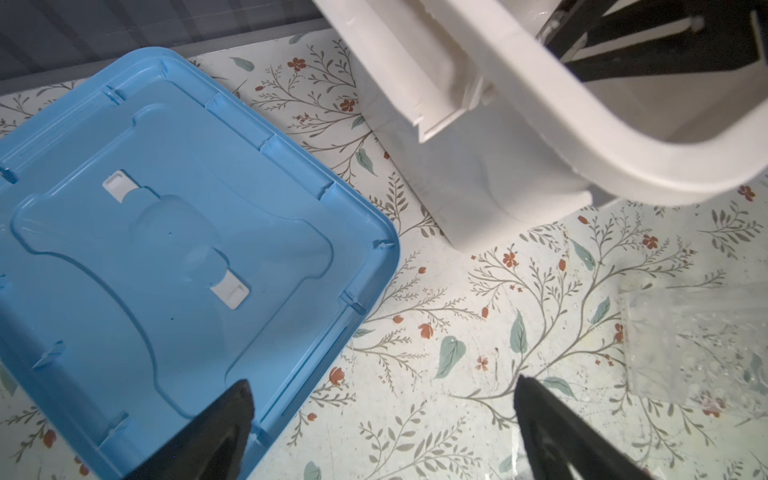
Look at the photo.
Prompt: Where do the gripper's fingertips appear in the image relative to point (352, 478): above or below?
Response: In the image, the gripper's fingertips are above point (352, 478).

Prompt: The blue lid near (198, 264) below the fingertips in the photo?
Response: No.

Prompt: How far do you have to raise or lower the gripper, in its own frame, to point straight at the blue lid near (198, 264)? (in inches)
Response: In the gripper frame, the vertical correction needed to align with the blue lid near (198, 264) is 1.1 inches down.

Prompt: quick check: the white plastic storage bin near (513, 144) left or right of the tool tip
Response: Going by the photo, right.

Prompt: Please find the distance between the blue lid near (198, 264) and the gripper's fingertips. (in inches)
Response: 7.9 inches away.

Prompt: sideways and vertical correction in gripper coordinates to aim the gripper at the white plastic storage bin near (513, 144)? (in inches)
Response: It's 2.1 inches to the right and 2.8 inches up in the gripper's frame.

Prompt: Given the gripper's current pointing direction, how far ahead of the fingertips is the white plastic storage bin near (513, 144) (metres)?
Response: 0.050 metres ahead.

